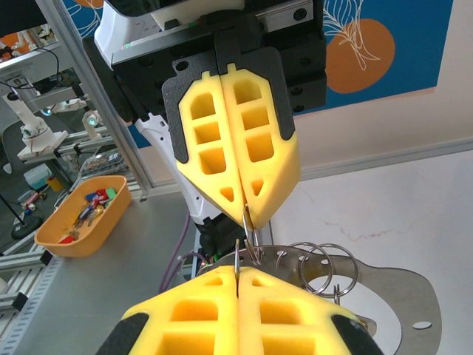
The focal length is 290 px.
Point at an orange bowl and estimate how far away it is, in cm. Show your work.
Position in the image: (103, 228)
Endpoints: (55, 254), (122, 176)
Span in pixels = √((122 − 55)² + (254 − 176)²) = 103 px
True span ≈ 25.3 cm
Distance = focal length × true span / span in pixels = 290 × 25.3 / 103 = 71.2 cm
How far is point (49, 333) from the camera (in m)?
0.55
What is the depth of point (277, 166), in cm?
11.4
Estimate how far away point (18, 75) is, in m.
0.72
